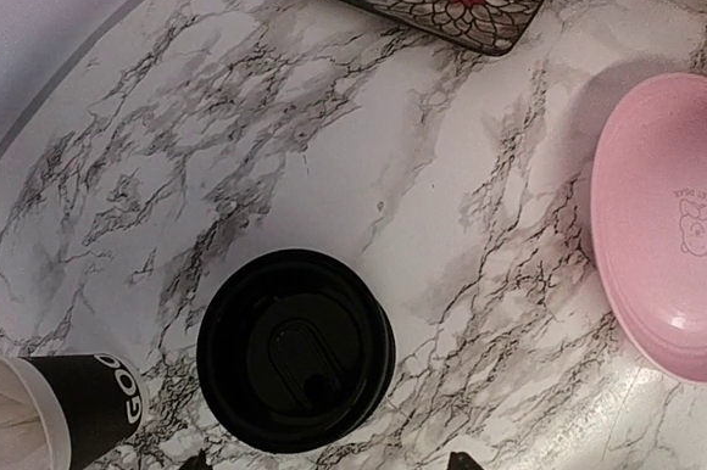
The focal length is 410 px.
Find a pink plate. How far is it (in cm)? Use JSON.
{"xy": [649, 191], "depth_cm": 20.0}
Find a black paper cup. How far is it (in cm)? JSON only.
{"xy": [90, 401], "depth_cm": 20.6}
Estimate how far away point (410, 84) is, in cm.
24.1
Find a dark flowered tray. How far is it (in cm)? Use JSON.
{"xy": [480, 6], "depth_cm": 22.2}
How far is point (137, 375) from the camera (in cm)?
26.4
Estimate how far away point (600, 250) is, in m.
0.19
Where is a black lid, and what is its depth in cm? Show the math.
Position in the image: (296, 347)
Edges: (236, 271), (347, 433)
Apparent size = sqrt((347 - 236)^2 + (433 - 271)^2) = 196 px
Actual size: about 9.0 cm
Depth = focal length * actual size / apparent size = 410 * 9.0 / 196 = 18.8 cm
